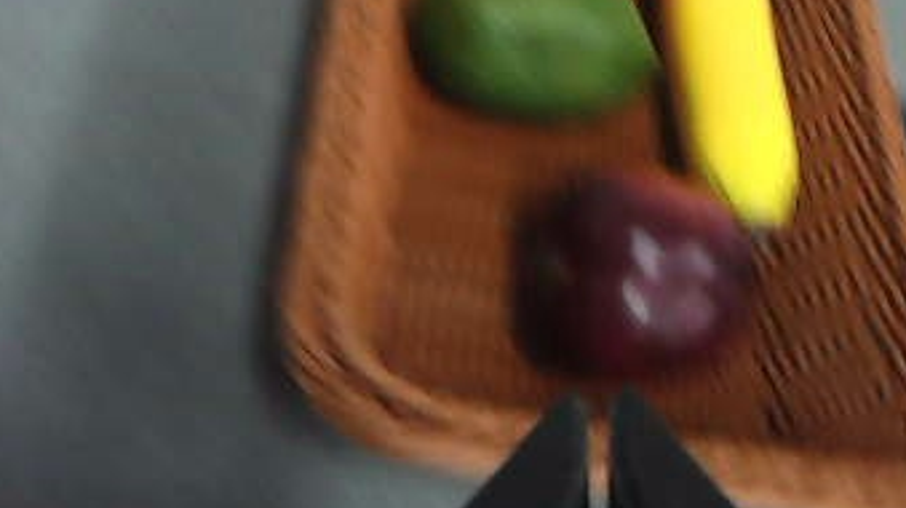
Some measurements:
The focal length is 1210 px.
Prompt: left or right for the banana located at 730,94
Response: Right.

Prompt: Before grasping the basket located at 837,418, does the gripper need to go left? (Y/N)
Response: N.

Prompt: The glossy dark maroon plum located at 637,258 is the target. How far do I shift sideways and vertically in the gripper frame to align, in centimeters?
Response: 0.9 cm to the right / 7.3 cm down.

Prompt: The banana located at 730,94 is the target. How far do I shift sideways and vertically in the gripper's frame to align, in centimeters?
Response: 4.2 cm to the right / 5.7 cm down.

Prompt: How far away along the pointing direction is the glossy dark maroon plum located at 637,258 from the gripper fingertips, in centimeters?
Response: 18.8 cm.

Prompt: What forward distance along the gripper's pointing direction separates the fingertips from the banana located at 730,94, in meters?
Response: 0.278 m.

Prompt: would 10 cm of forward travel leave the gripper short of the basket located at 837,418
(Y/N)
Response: Y.

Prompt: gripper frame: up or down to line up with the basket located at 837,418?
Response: Down.

